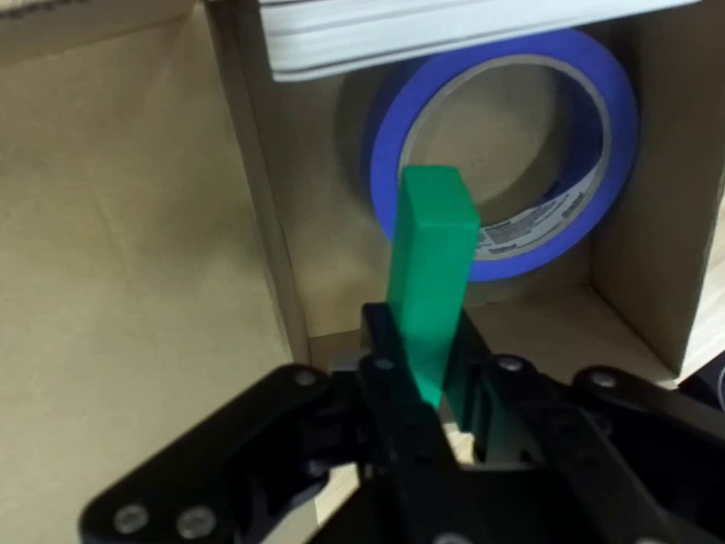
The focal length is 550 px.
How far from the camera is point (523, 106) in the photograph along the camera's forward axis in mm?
232

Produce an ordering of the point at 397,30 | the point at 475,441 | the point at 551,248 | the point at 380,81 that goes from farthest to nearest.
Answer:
the point at 551,248 → the point at 380,81 → the point at 475,441 → the point at 397,30

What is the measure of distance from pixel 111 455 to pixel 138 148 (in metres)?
0.102

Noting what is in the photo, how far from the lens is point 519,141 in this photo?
240mm

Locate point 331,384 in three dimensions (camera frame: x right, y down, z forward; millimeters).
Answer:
(-7, 25, 122)

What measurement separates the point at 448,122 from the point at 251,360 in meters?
0.125

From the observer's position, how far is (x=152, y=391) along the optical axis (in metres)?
0.173

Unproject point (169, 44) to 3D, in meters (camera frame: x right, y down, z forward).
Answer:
(-0.047, -0.055, 0.131)

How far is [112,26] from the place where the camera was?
11.0 centimetres

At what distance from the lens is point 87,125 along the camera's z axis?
0.428 ft

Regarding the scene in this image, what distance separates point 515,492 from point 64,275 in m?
0.122

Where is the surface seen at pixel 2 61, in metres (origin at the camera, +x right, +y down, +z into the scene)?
(-0.078, -0.046, 0.114)

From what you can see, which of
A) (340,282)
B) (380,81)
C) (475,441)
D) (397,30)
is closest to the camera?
(397,30)

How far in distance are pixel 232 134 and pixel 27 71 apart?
5.1 centimetres

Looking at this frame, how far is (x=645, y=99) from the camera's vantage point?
0.210 m

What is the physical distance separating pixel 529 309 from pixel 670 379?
0.067 m

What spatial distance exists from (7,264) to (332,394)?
90mm

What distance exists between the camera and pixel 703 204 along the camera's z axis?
0.634ft

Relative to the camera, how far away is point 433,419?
101 mm

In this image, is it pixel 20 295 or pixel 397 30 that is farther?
pixel 20 295

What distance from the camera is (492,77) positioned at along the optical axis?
0.224 meters

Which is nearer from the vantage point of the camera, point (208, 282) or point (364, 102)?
point (208, 282)

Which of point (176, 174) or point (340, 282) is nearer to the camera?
point (176, 174)
